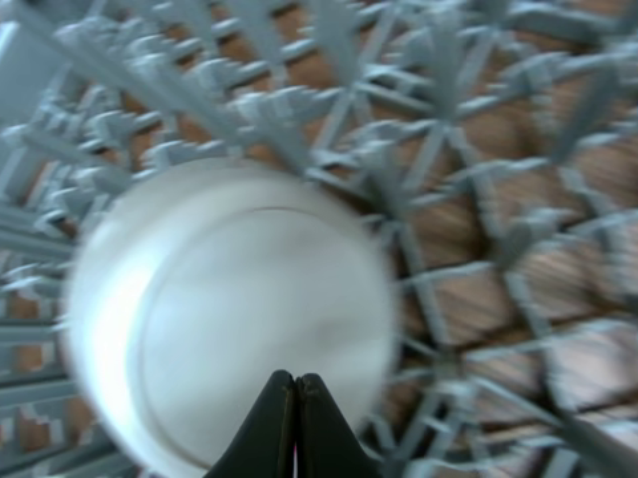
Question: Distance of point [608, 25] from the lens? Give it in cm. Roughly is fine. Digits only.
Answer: 20

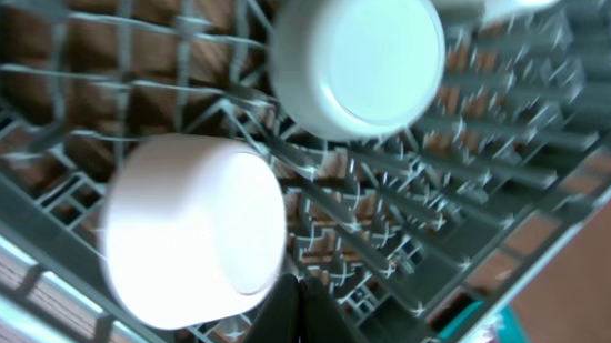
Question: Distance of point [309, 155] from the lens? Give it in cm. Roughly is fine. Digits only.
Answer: 29

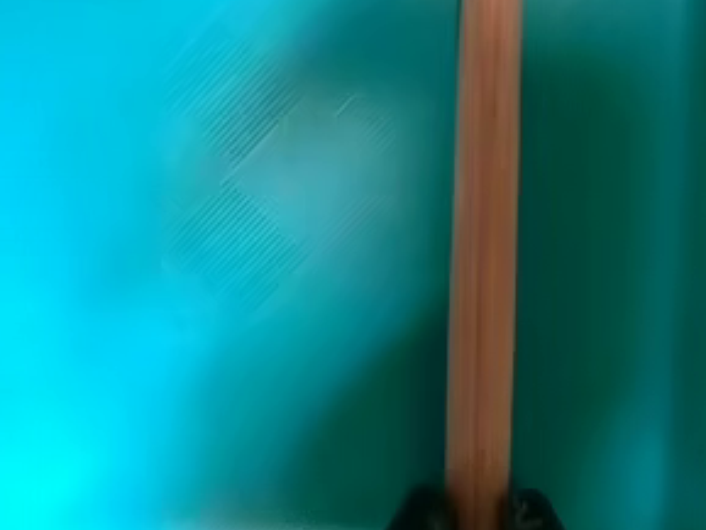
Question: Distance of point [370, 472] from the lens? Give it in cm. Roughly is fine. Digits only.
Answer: 10

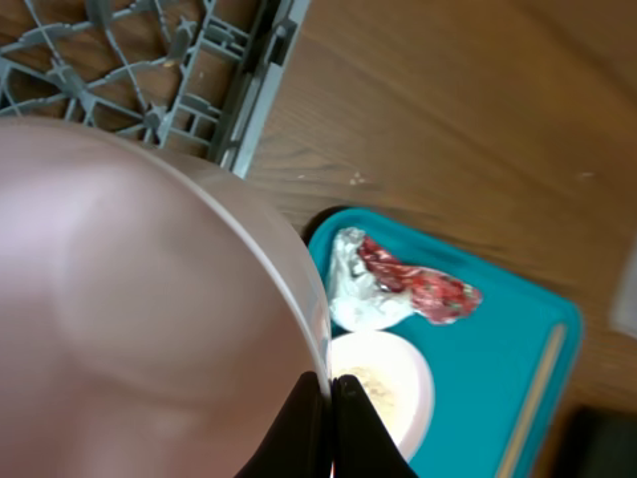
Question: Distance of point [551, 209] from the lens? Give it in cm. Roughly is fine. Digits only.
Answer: 53

